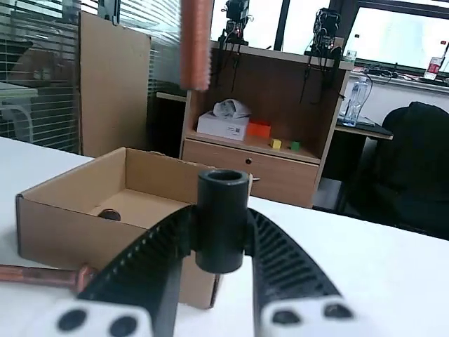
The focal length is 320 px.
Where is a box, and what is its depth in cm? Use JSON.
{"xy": [105, 189], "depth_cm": 33.6}
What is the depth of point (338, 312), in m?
0.076
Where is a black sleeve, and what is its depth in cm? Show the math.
Pixel: (222, 218)
Endpoints: (218, 274), (224, 169)
Size in the image = sqrt((224 - 218)^2 + (274 - 169)^2) = 105 px
Physical size ≈ 4.0 cm
Distance from the camera = focal length * physical size / size in the image = 320 * 4.0 / 105 = 12.2 cm
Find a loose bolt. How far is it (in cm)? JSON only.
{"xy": [42, 276], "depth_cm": 20.9}
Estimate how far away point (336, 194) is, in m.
2.109
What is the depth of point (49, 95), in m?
1.008
